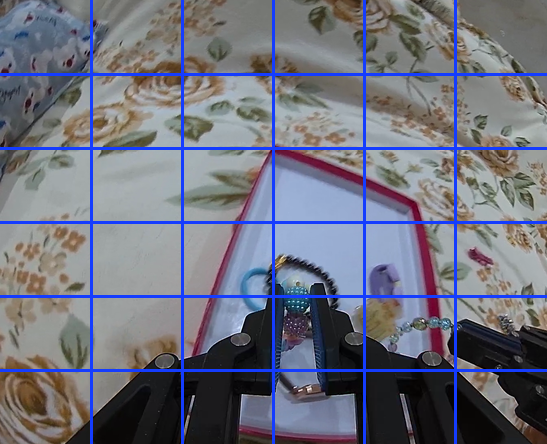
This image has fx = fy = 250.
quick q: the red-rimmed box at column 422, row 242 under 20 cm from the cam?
No.
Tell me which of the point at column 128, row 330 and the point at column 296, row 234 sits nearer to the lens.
The point at column 128, row 330.
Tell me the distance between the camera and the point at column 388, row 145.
42.7 cm.
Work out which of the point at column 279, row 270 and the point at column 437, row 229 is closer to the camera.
The point at column 279, row 270.
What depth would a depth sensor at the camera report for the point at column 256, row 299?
19.9 cm.
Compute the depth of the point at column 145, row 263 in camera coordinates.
20.6 cm.
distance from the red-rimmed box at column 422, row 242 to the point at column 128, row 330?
32.5 cm.
